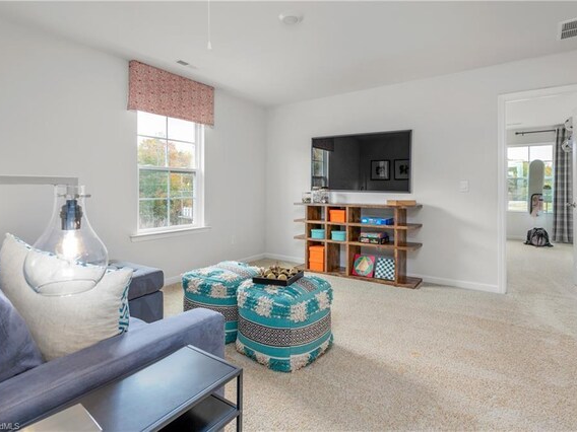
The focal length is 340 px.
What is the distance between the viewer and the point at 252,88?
4.24 metres

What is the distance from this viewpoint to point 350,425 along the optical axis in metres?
1.53

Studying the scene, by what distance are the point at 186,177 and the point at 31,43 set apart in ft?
5.99

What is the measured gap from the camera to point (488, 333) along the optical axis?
2.49 m

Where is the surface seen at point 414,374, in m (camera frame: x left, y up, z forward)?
(-0.73, -0.92, 1.94)

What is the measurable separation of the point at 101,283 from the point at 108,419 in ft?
1.40

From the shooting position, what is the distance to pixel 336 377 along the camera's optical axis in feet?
6.29

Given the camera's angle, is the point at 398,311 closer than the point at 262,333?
No

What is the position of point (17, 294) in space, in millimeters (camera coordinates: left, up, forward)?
(854, -249, 1108)

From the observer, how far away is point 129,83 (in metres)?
3.40

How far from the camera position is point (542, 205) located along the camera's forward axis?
678 cm

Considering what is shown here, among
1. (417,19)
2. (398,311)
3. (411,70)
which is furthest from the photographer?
(411,70)

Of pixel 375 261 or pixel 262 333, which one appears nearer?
pixel 262 333

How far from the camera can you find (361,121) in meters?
4.33

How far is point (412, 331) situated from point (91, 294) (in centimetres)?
223

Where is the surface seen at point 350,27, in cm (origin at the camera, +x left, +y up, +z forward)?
(-49, 148, 264)

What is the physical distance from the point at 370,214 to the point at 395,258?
2.55 ft

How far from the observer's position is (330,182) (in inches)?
181

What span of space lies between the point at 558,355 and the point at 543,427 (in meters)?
0.87

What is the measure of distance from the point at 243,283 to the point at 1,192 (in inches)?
80.2

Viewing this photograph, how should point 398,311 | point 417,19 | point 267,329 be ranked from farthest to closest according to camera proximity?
point 398,311 → point 417,19 → point 267,329

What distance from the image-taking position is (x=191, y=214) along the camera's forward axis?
4242 mm

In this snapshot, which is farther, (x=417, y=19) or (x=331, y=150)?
(x=331, y=150)
